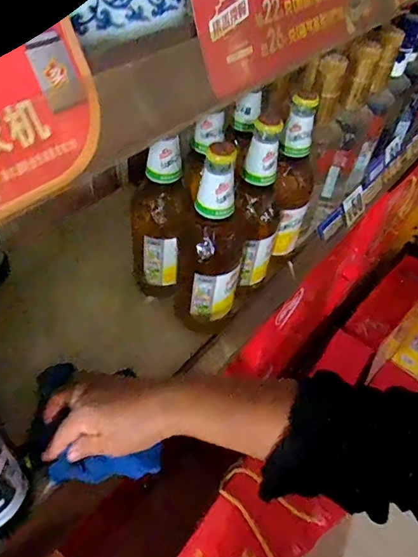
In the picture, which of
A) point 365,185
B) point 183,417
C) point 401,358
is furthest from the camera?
point 401,358

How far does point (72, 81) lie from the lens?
0.570ft

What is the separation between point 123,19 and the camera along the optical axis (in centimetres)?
20.0

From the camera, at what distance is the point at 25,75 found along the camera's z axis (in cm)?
16.1

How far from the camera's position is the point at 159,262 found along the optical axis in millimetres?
519

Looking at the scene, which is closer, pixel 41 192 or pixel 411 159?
pixel 41 192

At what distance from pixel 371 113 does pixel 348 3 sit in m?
0.35

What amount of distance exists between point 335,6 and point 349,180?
0.42 metres

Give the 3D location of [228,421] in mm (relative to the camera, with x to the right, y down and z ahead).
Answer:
(16, 121, 382)

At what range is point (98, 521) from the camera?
2.125 ft

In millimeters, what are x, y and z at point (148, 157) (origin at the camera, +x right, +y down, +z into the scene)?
(-62, -124, 448)

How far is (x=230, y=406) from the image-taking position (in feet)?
1.26

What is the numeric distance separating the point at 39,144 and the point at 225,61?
117 mm

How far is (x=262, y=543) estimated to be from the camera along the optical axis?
2.155ft

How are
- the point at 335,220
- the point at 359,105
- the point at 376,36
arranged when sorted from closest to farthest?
the point at 376,36 < the point at 359,105 < the point at 335,220

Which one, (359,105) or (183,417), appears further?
(359,105)

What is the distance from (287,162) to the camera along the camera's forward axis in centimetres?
51.1

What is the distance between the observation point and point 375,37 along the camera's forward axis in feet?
1.70

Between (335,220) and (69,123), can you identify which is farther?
(335,220)

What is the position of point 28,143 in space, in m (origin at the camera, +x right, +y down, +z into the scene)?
(-0.068, -0.051, 0.164)

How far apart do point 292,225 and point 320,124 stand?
5.37 inches

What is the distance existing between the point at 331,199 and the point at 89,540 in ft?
2.03
